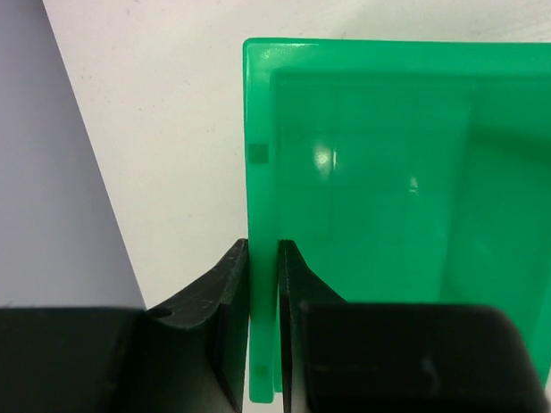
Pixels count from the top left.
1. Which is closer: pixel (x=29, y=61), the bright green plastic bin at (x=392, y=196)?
Looks like the bright green plastic bin at (x=392, y=196).
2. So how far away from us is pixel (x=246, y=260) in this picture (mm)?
Close to 123 mm.
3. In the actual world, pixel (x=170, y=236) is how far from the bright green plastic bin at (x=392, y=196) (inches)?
8.2 in
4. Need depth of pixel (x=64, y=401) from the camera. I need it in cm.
Somewhere near 3.0 cm.
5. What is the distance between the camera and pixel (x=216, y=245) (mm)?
Pixel (x=216, y=245) sits about 295 mm away.
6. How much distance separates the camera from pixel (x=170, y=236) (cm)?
Somewhere near 32.0 cm.
